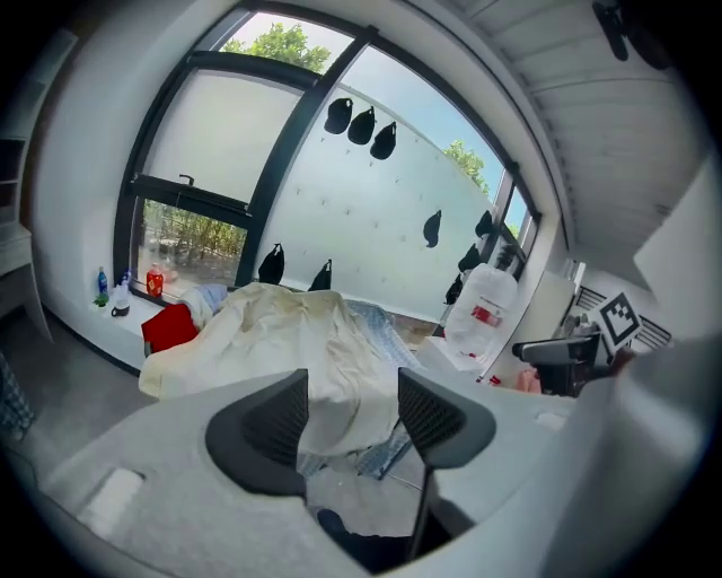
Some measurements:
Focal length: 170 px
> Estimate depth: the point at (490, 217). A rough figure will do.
about 125 cm
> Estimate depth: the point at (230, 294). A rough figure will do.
about 51 cm
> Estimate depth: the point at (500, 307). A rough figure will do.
about 66 cm
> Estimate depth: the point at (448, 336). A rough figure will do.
about 82 cm
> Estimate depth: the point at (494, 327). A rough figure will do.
about 70 cm
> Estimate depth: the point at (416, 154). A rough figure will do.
about 91 cm
